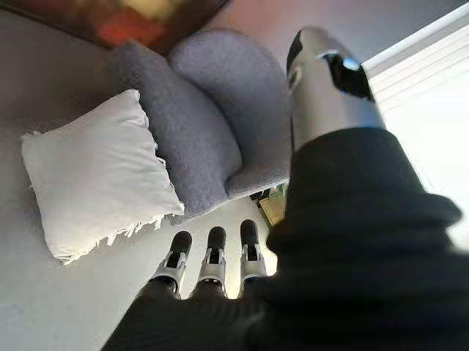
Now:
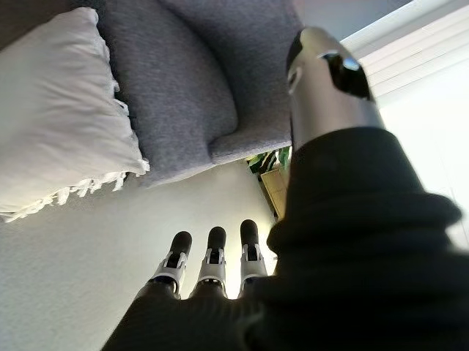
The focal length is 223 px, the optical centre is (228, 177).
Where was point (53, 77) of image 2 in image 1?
[114, 146]
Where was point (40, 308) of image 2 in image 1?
out of view
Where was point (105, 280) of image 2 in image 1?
hidden
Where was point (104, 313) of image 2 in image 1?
out of view
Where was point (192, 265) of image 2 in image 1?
hidden
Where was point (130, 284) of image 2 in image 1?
hidden
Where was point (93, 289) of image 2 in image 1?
out of view
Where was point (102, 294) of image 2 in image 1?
out of view
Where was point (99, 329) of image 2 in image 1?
out of view
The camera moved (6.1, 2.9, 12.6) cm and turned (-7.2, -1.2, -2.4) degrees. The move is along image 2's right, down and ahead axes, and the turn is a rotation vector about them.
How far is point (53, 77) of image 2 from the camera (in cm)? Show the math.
Same point in image 1: (114, 146)
Lens distortion: small
With the camera's turn undone = (114, 146) rotated by (7.2, 1.2, 2.4) degrees = (119, 112)
Shift in x = 119 - 53 = 66 px
Pixels from centre = 119 - 228 = -109 px
Depth = (focal length · move right - pixels from centre · move ahead) / shift = (223 · 6.1 - (-109) · 12.6) / 66 = (1360.3 - (-1373.4)) / 66 = 2733.7 / 66 = 41.4 cm
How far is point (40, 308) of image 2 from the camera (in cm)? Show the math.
Same point in image 1: out of view, so can't triangulate
Depth ≈ 50.4 cm
